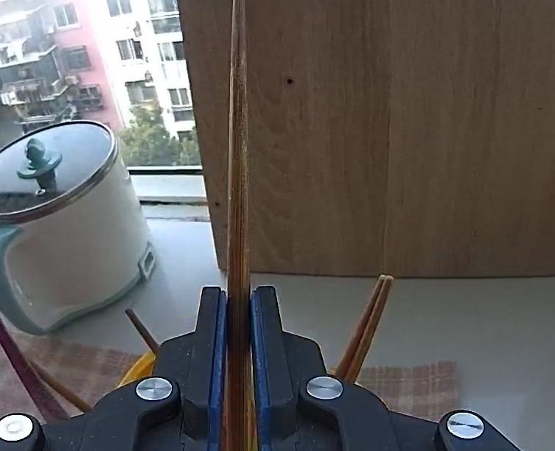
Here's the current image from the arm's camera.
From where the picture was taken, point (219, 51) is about 36 cm away.
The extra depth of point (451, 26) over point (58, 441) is 25 cm.
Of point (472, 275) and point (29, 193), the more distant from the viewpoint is point (472, 275).
